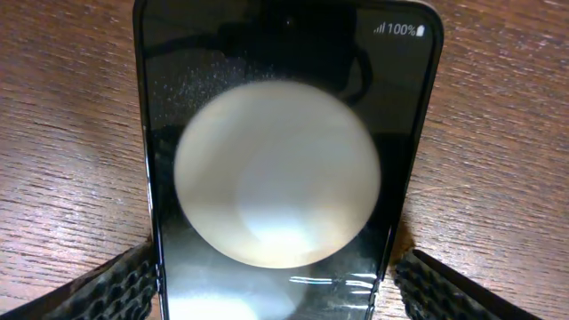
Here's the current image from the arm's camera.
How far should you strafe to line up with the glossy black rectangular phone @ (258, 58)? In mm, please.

Roughly 6 millimeters left for the glossy black rectangular phone.

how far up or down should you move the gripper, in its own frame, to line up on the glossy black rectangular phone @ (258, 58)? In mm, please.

The up/down offset of the glossy black rectangular phone @ (258, 58) from the tool axis, in the gripper's own frame, is 63 millimeters up.

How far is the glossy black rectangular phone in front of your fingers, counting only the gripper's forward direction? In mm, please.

Around 6 millimeters to go.

